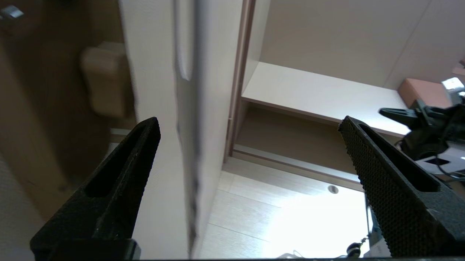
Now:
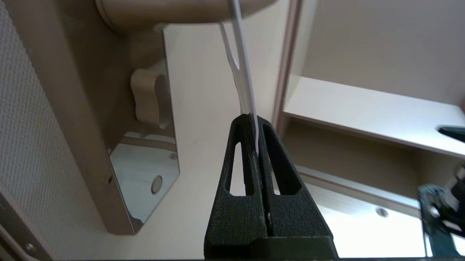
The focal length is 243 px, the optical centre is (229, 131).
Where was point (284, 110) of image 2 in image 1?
[242, 95]
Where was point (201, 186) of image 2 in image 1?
[152, 176]
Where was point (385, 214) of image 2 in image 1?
[336, 191]
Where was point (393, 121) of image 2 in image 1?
[342, 104]
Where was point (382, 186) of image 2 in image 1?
[333, 165]
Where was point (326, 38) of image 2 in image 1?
[281, 23]
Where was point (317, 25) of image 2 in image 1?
[272, 9]
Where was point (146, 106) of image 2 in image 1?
moved
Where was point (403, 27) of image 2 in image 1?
[350, 15]
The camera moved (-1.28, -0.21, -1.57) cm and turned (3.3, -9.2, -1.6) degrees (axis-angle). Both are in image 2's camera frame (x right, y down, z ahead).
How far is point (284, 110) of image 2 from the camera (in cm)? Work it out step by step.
Match in image 1: (242, 95)
Lens distortion: small
Without the rotation = (242, 95) rotated by (-3.3, 9.2, 1.6) degrees = (282, 110)
Parallax in x = 282 - 284 = -2 px, too small to triangulate
Depth by eye ≈ 114.8 cm
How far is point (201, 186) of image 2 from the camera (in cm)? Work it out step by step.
Match in image 1: (152, 176)
Lens distortion: small
Without the rotation = (152, 176) rotated by (-3.3, 9.2, 1.6) degrees = (191, 187)
Parallax in x = 191 - 201 = -10 px
Pixels from centre = 191 - 229 = -38 px
Depth = (focal length × move right - pixels from centre × move ahead) / parallax = (243 × (-1.28) - (-38) × (-1.57)) / (-10) = (-311.04 - 59.66) / (-10) = -370.7 / (-10) = 37.1 cm
